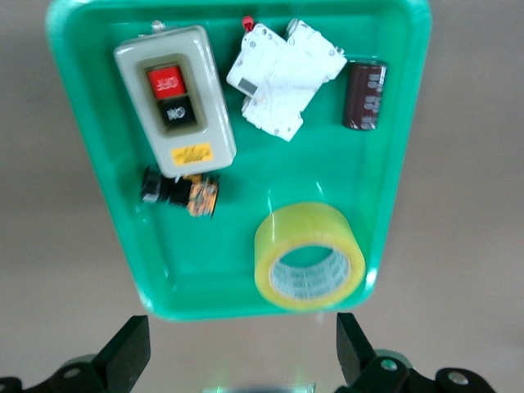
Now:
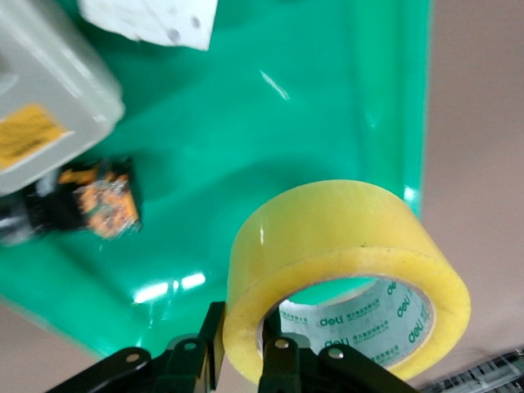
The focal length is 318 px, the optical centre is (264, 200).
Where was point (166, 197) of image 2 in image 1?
[227, 205]
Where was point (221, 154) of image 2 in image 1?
[269, 190]
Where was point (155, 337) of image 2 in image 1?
[176, 298]
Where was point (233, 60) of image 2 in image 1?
[296, 143]
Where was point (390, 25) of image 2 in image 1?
[383, 154]
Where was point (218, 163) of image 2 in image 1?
[265, 195]
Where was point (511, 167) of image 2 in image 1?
[452, 261]
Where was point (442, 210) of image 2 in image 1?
[399, 276]
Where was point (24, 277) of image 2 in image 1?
[133, 223]
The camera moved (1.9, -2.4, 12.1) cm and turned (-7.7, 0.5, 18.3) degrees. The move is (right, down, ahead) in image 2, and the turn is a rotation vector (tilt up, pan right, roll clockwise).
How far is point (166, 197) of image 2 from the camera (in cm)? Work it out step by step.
Same point in image 1: (227, 205)
Lens distortion: small
Without the rotation = (227, 205) rotated by (7.7, -0.5, -18.3) degrees = (221, 175)
Parallax in x = 221 − 166 = 55 px
Pixels from centre = 221 − 264 = -43 px
Depth = (focal length × move right − pixels from centre × move ahead) ÷ parallax = (318 × 1.9 − (-43) × 12.1) ÷ 55 = (604.2 − (-520.3)) ÷ 55 = 1124.5 ÷ 55 = 20.4 cm
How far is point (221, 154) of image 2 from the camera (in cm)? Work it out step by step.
Same point in image 1: (269, 190)
Lens distortion: small
Without the rotation = (269, 190) rotated by (7.7, -0.5, -18.3) degrees = (256, 147)
Parallax in x = 256 − 221 = 35 px
Pixels from centre = 256 − 264 = -8 px
Depth = (focal length × move right − pixels from centre × move ahead) ÷ parallax = (318 × 1.9 − (-8) × 12.1) ÷ 35 = (604.2 − (-96.8)) ÷ 35 = 701 ÷ 35 = 20.0 cm
